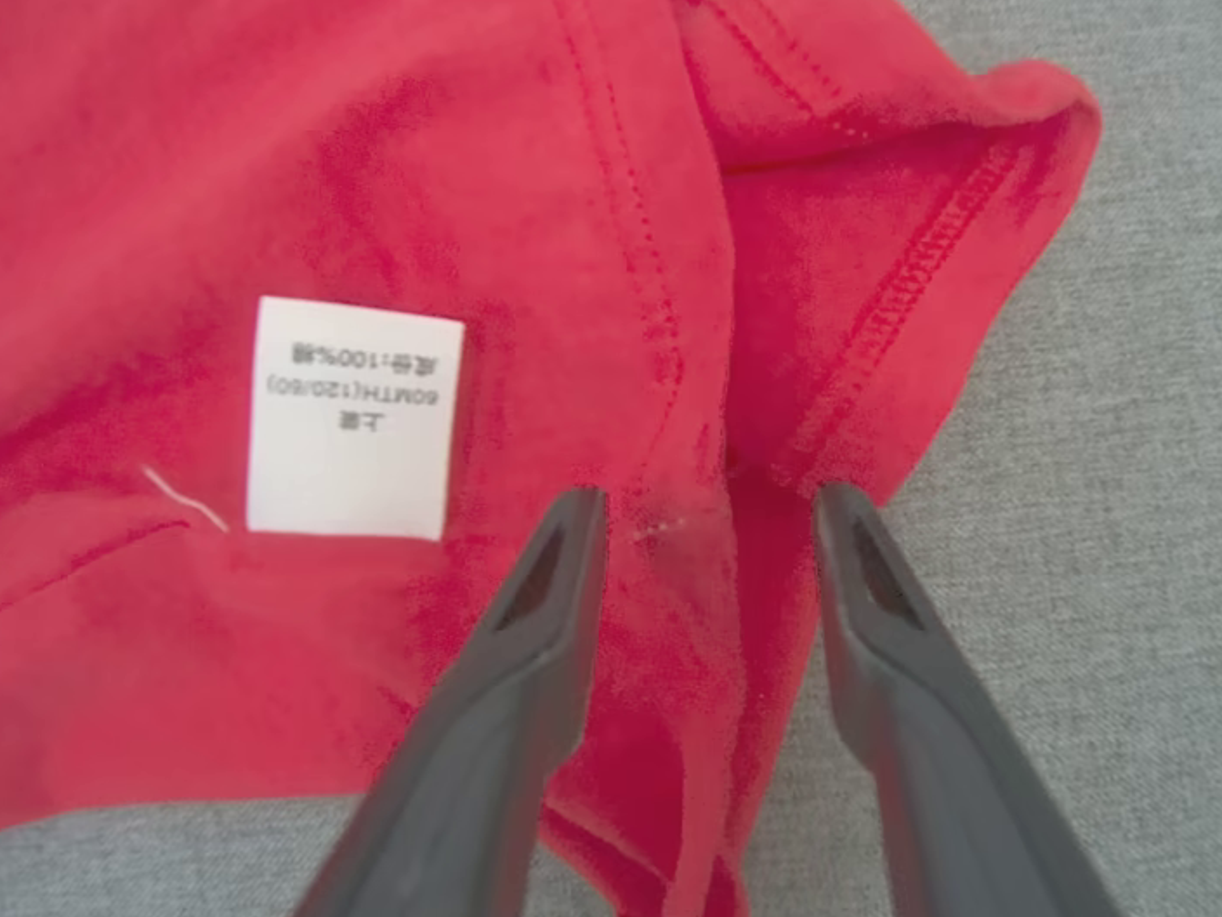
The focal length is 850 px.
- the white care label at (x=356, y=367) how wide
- roughly 2.8 cm
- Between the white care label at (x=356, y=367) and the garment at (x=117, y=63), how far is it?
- roughly 7.7 cm
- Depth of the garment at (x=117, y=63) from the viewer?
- roughly 14.5 cm
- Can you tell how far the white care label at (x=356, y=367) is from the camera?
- roughly 12.7 cm
